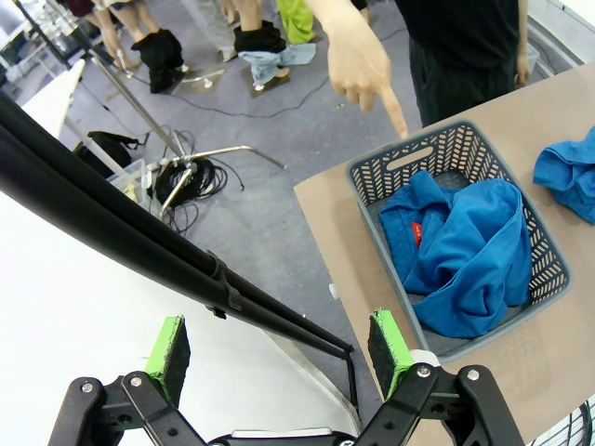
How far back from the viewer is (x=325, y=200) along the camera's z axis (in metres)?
0.610

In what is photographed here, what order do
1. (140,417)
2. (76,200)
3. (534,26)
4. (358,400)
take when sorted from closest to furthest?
1. (140,417)
2. (76,200)
3. (358,400)
4. (534,26)

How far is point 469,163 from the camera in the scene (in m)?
0.508

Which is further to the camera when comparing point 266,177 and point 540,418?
point 266,177

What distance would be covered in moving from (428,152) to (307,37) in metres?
2.019

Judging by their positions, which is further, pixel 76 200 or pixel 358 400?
pixel 358 400

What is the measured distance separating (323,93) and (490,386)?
6.696ft

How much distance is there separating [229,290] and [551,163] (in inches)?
20.93

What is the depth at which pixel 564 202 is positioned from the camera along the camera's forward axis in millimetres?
453

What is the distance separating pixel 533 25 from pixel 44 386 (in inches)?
121.78

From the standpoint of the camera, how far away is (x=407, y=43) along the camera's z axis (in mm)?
1940

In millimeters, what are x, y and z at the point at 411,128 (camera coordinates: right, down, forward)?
(634, -531, 1656)

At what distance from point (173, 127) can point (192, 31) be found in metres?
1.331

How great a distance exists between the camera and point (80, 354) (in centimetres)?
43.4

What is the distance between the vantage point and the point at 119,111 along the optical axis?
8.306 ft

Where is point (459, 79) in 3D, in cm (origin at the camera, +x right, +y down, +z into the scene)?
(43.2, -38.4, 73.4)

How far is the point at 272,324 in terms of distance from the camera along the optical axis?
0.447 m

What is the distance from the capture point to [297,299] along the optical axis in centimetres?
147.0

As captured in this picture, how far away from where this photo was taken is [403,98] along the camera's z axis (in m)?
1.754

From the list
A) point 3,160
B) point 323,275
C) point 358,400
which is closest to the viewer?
point 3,160

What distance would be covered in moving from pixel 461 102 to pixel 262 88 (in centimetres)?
156.7

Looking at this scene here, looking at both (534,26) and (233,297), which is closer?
(233,297)

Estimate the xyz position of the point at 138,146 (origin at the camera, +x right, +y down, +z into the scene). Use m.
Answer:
(-1.088, -0.588, 2.181)
